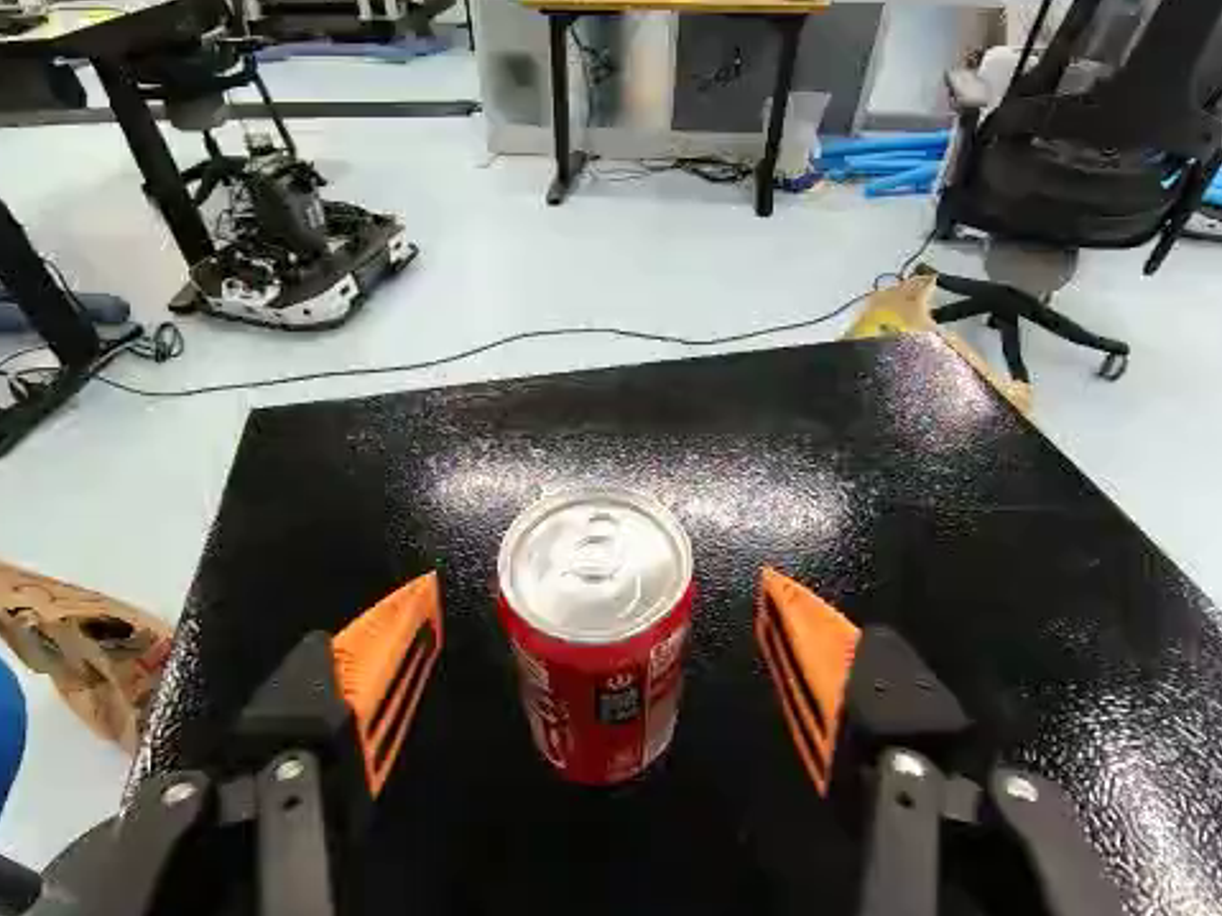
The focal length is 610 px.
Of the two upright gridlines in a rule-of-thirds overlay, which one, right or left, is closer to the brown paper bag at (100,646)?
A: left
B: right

A

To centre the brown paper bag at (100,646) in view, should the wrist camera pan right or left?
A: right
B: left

B

